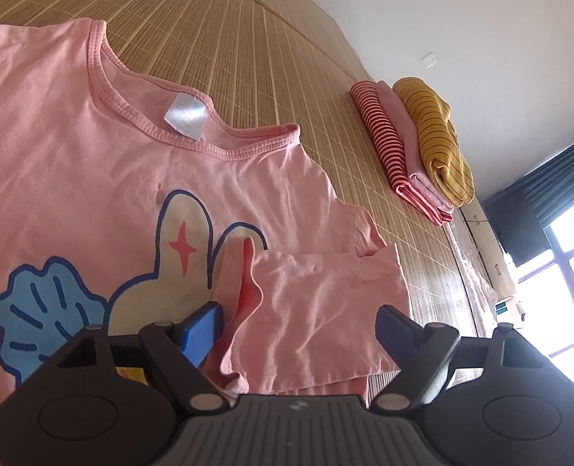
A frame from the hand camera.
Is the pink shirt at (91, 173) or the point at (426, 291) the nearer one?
the pink shirt at (91, 173)

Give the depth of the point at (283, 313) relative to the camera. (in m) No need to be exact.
0.19 metres

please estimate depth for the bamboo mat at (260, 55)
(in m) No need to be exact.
0.37 metres

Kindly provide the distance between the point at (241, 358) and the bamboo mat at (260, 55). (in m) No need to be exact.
0.37 metres

